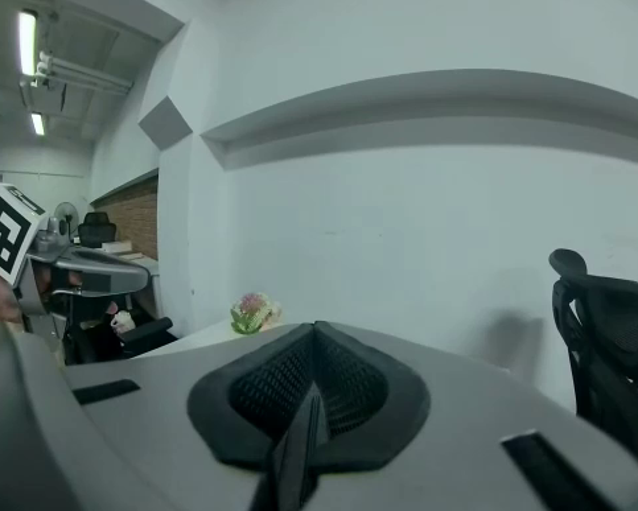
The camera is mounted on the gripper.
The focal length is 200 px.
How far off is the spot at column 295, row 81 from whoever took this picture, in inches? about 19.0 in
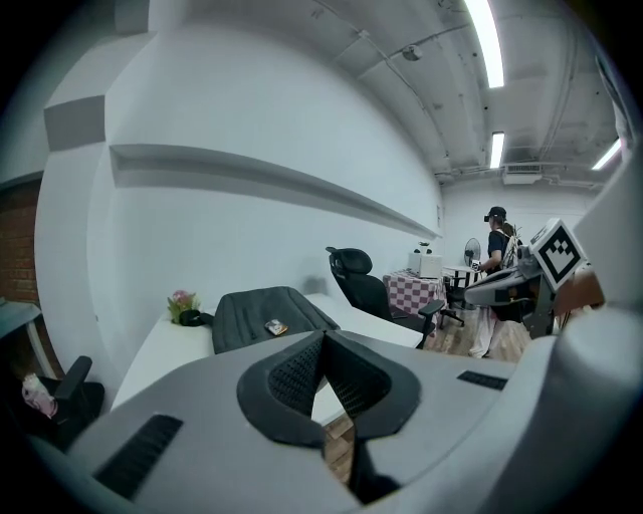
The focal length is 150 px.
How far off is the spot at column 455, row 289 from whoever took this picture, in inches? about 72.5 in
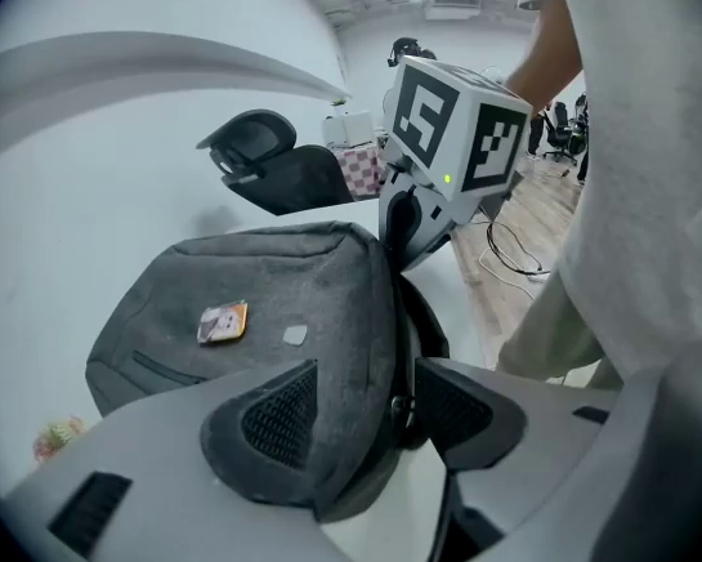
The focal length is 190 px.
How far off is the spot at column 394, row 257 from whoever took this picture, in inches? about 8.3 in
